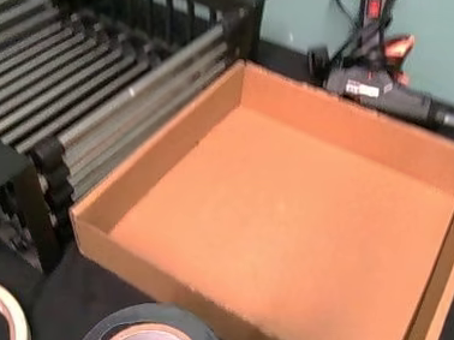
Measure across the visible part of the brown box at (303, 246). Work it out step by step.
Actual span ≈ 20.3 cm
Endpoints: (112, 171), (451, 304)
Apparent span = √((451 − 112)² + (304 − 171)²) = 364 px
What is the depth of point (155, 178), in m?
0.336
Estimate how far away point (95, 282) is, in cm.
28.7
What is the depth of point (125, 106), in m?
0.287
